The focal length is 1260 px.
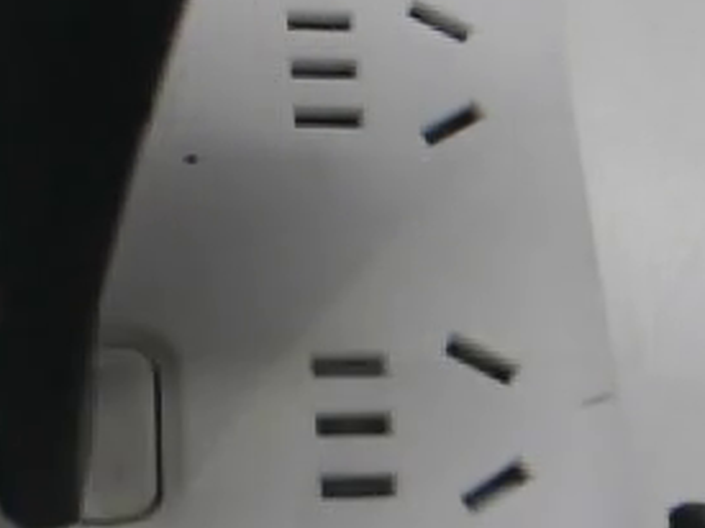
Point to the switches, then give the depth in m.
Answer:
[121, 431], 0.123 m

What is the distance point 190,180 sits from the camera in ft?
0.445

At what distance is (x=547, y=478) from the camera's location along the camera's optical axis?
0.419 feet

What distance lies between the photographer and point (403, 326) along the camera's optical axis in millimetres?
132

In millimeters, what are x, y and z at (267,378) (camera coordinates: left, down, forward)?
(9, 12, 127)

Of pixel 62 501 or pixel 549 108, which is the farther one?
pixel 549 108

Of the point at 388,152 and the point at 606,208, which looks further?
the point at 606,208

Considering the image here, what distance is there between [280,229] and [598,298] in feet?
0.116

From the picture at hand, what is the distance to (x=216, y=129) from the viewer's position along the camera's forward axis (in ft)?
0.454

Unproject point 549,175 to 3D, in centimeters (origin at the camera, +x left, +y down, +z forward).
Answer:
(-2.2, -1.0, 14.4)

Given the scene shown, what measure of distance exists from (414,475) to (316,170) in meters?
0.035

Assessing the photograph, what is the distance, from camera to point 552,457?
0.423 feet

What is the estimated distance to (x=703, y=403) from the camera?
0.547 feet

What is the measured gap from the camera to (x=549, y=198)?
0.468ft

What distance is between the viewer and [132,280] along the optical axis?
0.129 m

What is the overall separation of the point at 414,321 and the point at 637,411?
46 millimetres
